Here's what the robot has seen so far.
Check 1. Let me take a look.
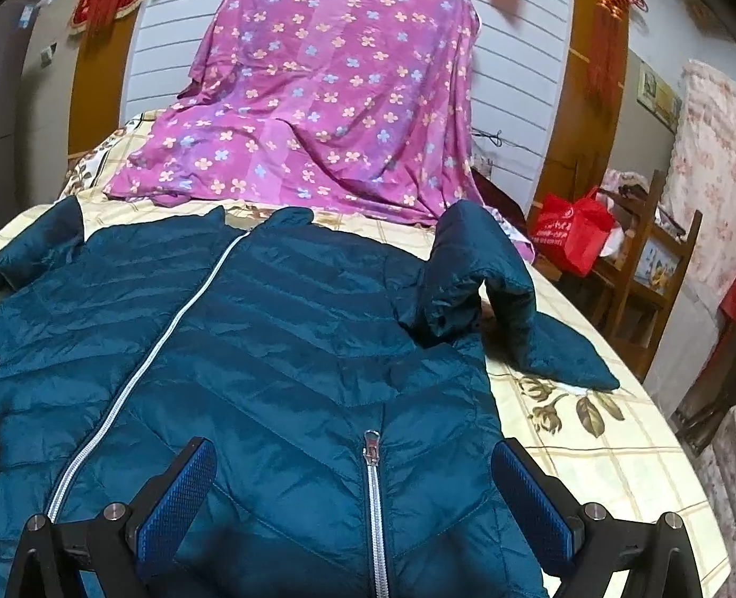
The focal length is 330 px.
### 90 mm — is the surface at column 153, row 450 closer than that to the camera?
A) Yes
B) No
B) No

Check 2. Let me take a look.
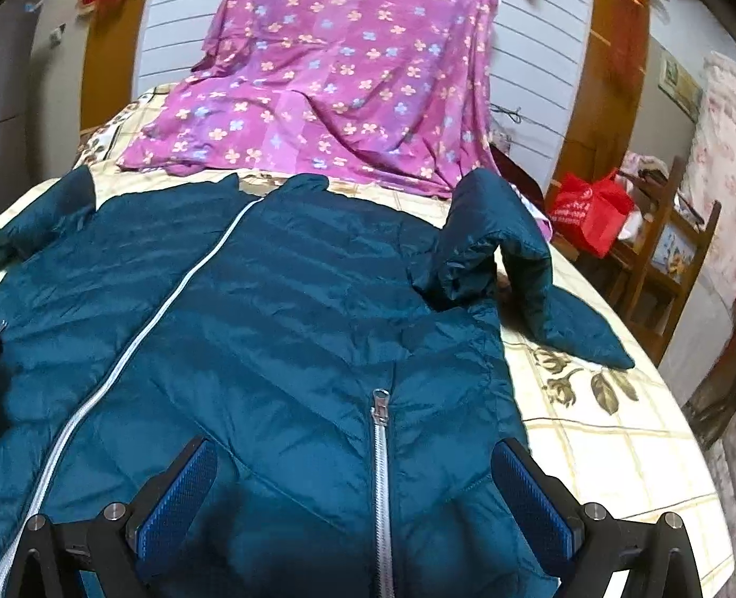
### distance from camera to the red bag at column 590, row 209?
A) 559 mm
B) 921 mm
B) 921 mm

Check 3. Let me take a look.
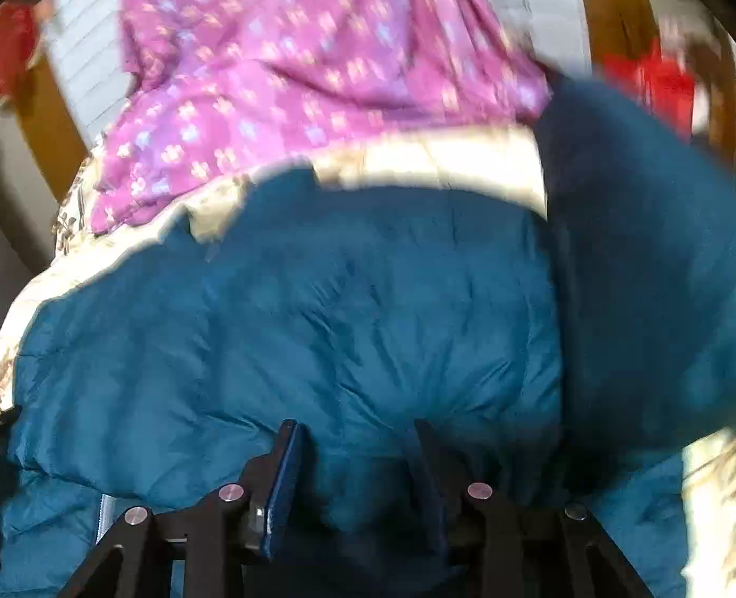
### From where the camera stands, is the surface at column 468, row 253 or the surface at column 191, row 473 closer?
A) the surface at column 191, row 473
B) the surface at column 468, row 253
A) the surface at column 191, row 473

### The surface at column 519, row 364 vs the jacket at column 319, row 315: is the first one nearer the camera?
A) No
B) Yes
B) Yes

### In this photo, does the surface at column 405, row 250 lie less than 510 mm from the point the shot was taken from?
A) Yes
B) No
A) Yes

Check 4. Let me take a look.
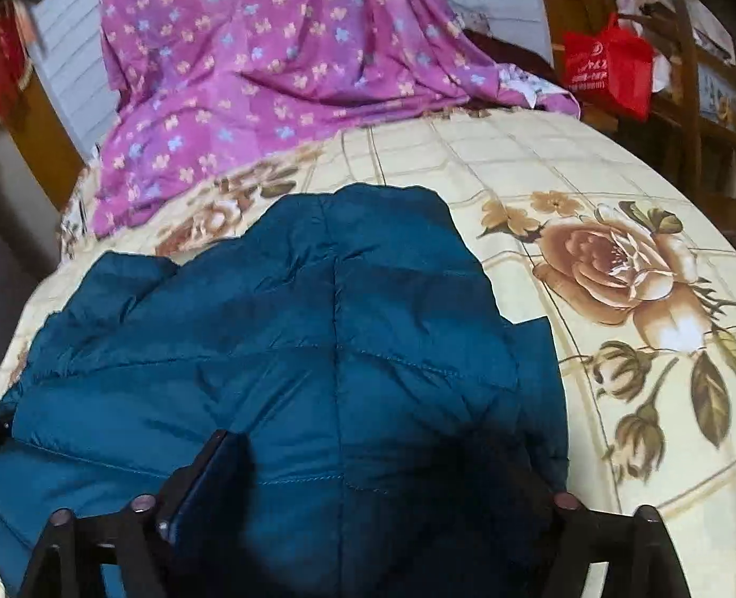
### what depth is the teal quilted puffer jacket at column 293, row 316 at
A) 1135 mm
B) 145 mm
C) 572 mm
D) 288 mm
B) 145 mm

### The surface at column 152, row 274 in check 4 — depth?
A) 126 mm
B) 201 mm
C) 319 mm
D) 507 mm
B) 201 mm

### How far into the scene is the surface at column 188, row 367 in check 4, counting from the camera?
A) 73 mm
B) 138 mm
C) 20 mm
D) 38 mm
B) 138 mm

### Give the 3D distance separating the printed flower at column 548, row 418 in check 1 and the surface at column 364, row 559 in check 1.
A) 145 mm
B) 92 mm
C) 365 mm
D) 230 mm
D) 230 mm

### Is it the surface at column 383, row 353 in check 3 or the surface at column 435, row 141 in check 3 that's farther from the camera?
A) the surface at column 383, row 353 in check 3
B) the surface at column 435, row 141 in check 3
B) the surface at column 435, row 141 in check 3

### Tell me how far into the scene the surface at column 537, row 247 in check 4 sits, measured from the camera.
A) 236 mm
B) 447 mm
A) 236 mm

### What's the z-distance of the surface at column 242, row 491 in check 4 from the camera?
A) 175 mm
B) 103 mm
B) 103 mm

